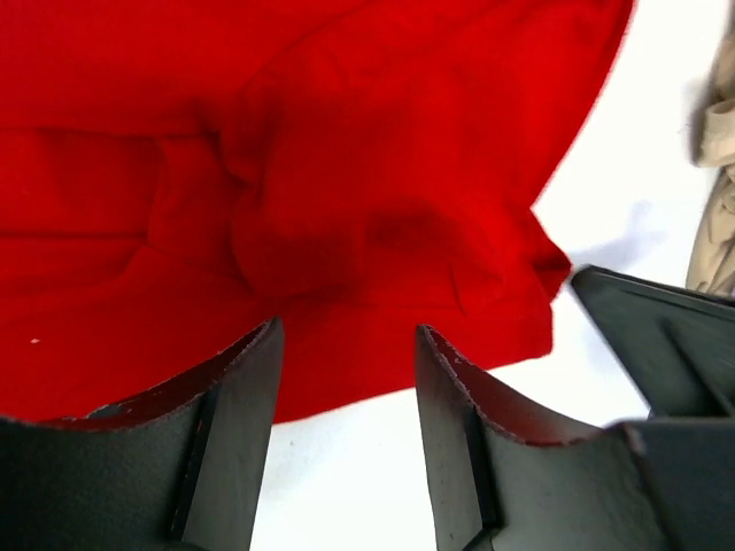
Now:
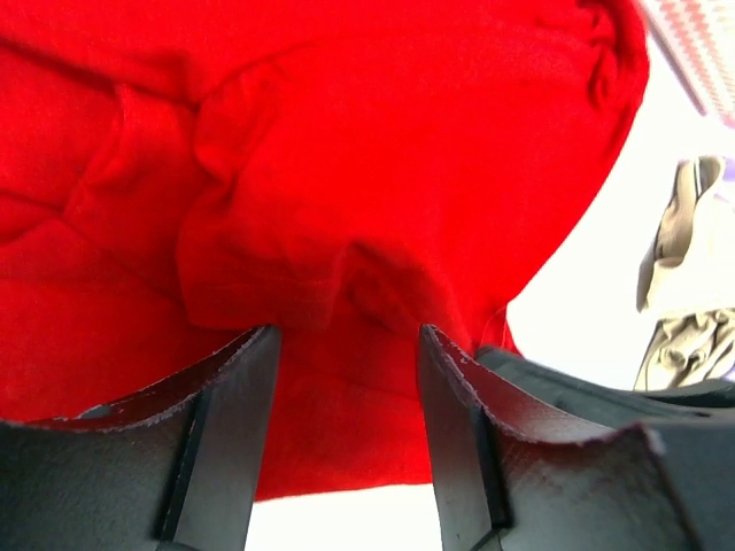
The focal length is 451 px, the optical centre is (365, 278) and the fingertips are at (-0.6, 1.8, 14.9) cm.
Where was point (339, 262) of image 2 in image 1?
[361, 229]
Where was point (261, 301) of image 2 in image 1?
[304, 269]
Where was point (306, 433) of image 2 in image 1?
[360, 354]
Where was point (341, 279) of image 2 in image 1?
[366, 241]
